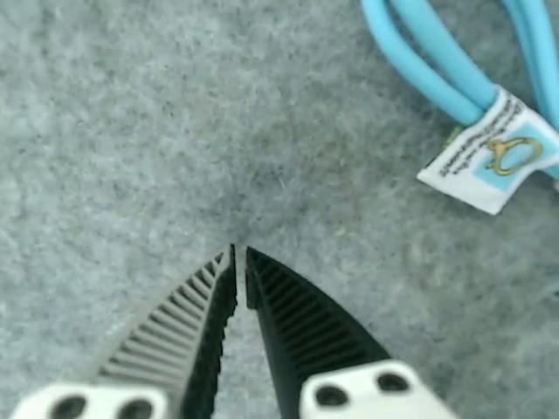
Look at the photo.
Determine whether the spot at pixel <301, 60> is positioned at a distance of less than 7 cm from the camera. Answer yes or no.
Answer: No.
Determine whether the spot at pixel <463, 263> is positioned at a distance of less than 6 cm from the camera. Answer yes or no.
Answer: No.
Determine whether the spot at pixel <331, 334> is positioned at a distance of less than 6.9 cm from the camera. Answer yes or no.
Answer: No.
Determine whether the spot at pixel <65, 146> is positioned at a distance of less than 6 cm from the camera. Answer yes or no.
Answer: No.
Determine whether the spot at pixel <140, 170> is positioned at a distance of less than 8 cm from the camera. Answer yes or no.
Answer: No.
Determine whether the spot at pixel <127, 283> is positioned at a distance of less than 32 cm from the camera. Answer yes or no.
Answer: Yes.
